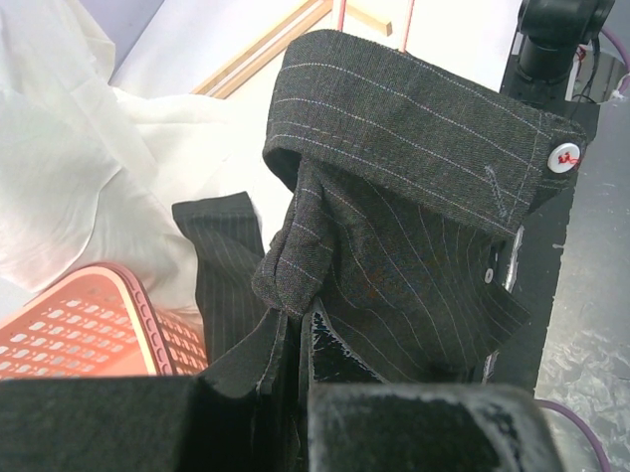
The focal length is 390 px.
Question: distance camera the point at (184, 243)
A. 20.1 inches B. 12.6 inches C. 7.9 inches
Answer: A

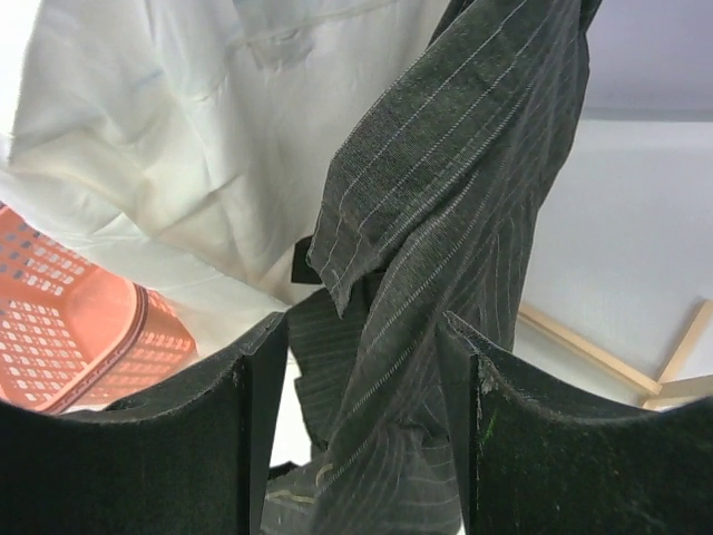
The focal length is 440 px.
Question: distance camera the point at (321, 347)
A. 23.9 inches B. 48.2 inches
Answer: A

